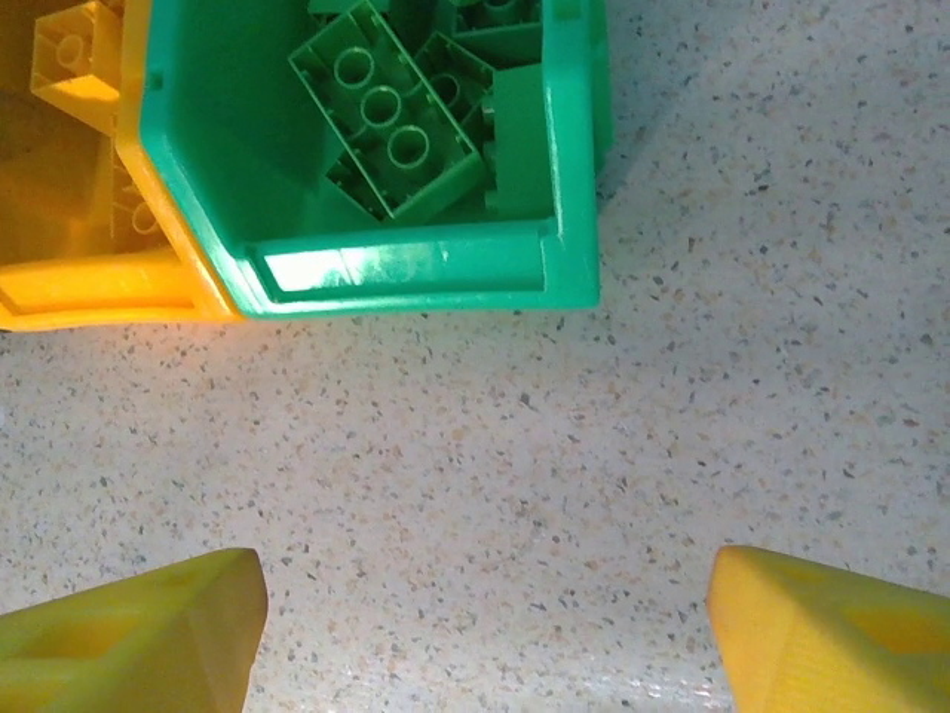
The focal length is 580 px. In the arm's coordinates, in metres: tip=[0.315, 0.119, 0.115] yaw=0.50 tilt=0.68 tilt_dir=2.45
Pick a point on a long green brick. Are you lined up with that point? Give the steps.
Long green brick: at (391, 113)
Spot straight below the gripper: (574, 516)
Offset right in the image ≈ -0.046 m
Offset up in the image ≈ 0.124 m
Image right, in the arm's axes = (cos(yaw), sin(yaw)) = (cos(0.50), sin(0.50)) = (0.878, 0.479)
Image up, in the arm's axes = (-sin(yaw), cos(yaw)) = (-0.479, 0.878)
Move = offset right * image right + offset up * image up = -0.046 * (0.878, 0.479) + 0.124 * (-0.479, 0.878) = (-0.100, 0.087) m
Goal = tip + move = (0.315, 0.119) + (-0.100, 0.087) = (0.215, 0.206) m
Distance to move = sqrt((-0.100)^2 + 0.087^2) = 0.133 m
Lined up (within 0.02 m)? 0.133 >= 0.02, so no
